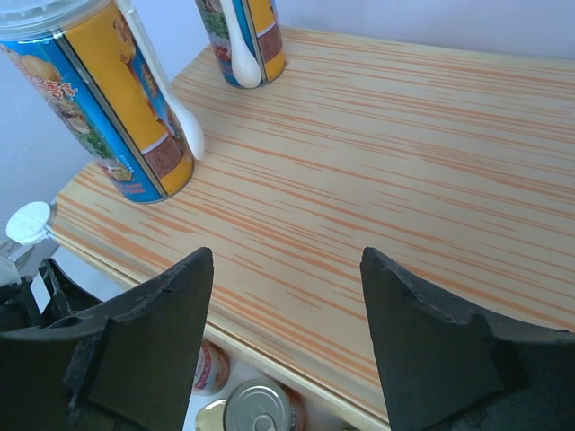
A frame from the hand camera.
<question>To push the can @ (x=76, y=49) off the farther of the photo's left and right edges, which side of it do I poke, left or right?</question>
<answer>left</answer>
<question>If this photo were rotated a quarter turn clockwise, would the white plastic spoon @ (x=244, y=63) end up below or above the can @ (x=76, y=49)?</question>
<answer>below</answer>
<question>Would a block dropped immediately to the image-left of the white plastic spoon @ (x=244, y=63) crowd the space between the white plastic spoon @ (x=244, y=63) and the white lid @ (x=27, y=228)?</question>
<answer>yes</answer>
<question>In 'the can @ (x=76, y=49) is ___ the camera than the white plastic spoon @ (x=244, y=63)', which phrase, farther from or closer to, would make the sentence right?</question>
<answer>closer to</answer>
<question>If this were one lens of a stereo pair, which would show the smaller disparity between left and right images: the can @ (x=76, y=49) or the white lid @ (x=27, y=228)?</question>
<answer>the white lid</answer>
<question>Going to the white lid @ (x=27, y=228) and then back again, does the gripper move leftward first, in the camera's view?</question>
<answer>yes</answer>
